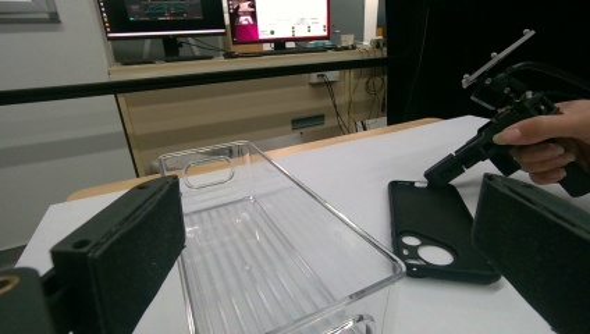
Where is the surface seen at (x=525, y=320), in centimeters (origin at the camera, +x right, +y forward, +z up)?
(15.2, 19.9, -10.2)

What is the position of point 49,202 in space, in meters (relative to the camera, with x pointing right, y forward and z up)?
(-1.028, 1.249, -0.150)

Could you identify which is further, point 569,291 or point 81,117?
point 81,117

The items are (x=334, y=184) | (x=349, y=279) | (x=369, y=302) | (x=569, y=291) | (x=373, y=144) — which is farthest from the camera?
(x=373, y=144)

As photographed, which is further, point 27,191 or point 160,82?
point 27,191

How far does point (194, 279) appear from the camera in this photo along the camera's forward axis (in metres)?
0.249

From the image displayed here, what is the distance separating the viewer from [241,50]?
6.217ft

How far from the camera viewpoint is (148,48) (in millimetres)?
1881

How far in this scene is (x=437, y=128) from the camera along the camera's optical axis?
602mm

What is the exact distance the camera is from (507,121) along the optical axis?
0.300 metres

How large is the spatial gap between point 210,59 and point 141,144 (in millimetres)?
531

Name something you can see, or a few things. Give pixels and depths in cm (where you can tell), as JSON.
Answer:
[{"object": "clear tray", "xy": [278, 235]}, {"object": "case", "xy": [436, 223], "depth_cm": 30.2}]

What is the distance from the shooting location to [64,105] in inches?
46.00

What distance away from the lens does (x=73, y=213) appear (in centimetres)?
36.4

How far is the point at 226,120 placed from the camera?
4.937 ft

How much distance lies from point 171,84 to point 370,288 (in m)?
1.087

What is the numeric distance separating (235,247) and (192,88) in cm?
125.4

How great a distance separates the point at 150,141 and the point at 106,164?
0.679 feet
